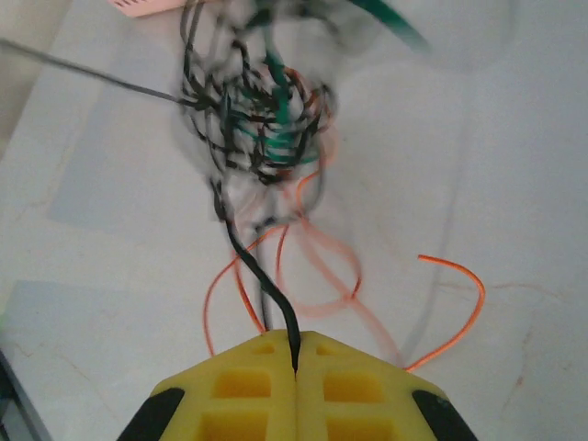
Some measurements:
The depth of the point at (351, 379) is 7.2 cm.
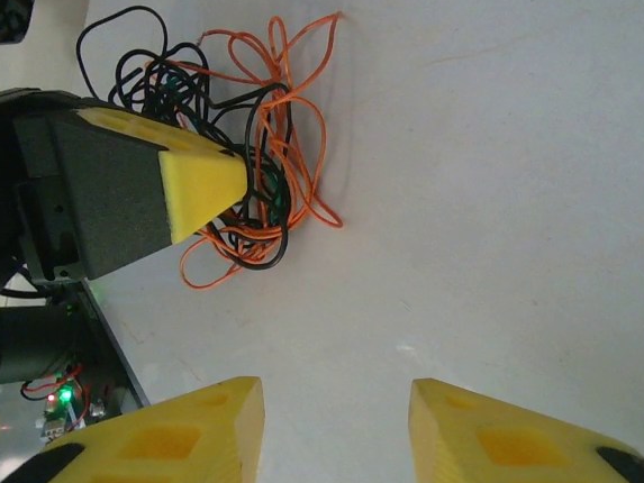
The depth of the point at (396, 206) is 16.3 cm.
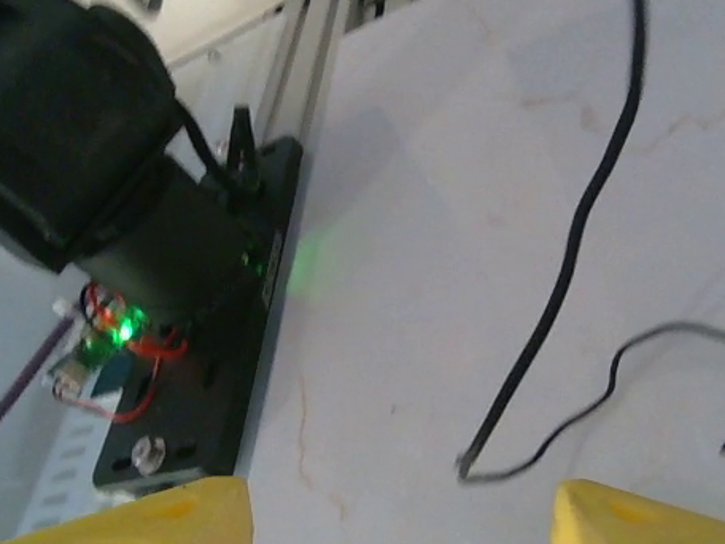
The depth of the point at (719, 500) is 14.4 cm.
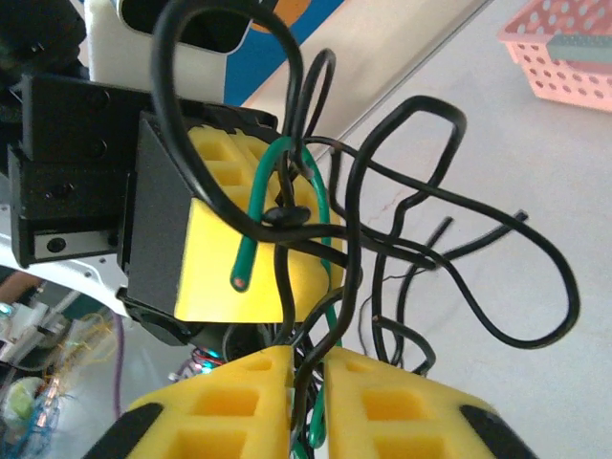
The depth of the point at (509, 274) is 28.6 cm.
